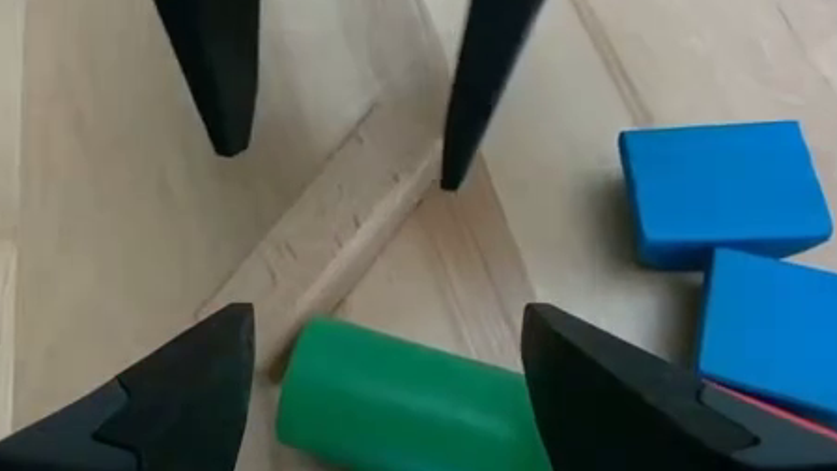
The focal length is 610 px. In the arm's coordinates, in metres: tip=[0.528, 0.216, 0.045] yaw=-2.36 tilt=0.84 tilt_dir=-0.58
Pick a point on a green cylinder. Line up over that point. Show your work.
Green cylinder: at (404, 412)
Where the gripper would land: (407, 349)
Gap right in the picture ≈ -0.001 m
Gap up in the picture ≈ -0.013 m
Picture right, in the arm's axes = (cos(yaw), sin(yaw)) = (cos(-2.36), sin(-2.36)) = (-0.710, -0.704)
Picture up, in the arm's axes = (-sin(yaw), cos(yaw)) = (0.704, -0.710)
Move = gap right · picture right + gap up · picture up = -0.001 · (-0.710, -0.704) + (-0.013) · (0.704, -0.710) = (-0.008, 0.010) m
New position = tip + move = (0.528, 0.216) + (-0.008, 0.010) = (0.520, 0.226) m
Distance to move = √((-0.008)² + 0.010²) = 0.013 m
Already lined up (within 0.02 m)? 0.013 < 0.02, so yes
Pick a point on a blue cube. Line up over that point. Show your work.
Blue cube: at (723, 187)
Where the gripper would land: (407, 349)
Gap right in the picture ≈ 0.071 m
Gap up in the picture ≈ 0.032 m
Picture right, in the arm's axes = (cos(yaw), sin(yaw)) = (cos(-2.36), sin(-2.36)) = (-0.710, -0.704)
Picture up, in the arm's axes = (-sin(yaw), cos(yaw)) = (0.704, -0.710)
Move = gap right · picture right + gap up · picture up = 0.071 · (-0.710, -0.704) + 0.032 · (0.704, -0.710) = (-0.028, -0.073) m
New position = tip + move = (0.528, 0.216) + (-0.028, -0.073) = (0.500, 0.143) m
Distance to move = √((-0.028)² + (-0.073)²) = 0.078 m
Already lined up (within 0.02 m)? 0.078 ≥ 0.02, so no
